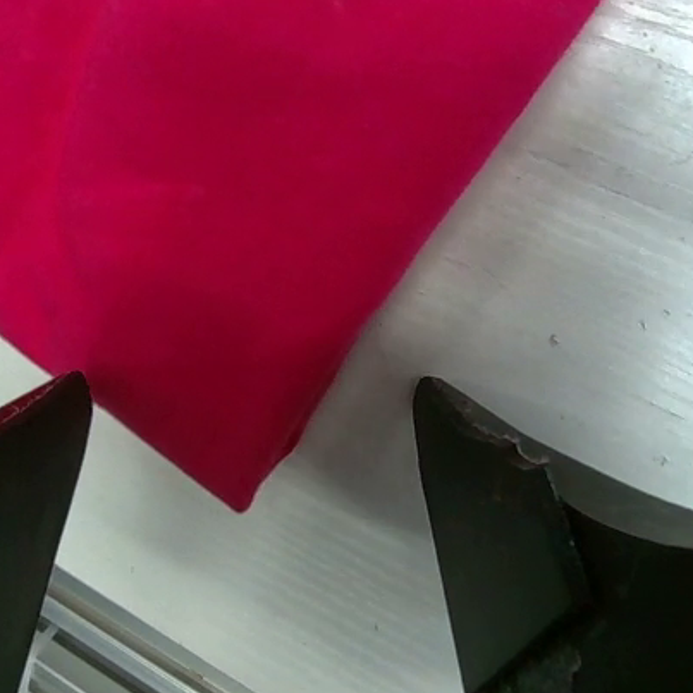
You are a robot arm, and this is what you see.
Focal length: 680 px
Measured against the claw, the red fabric near x=169, y=129 lies left.
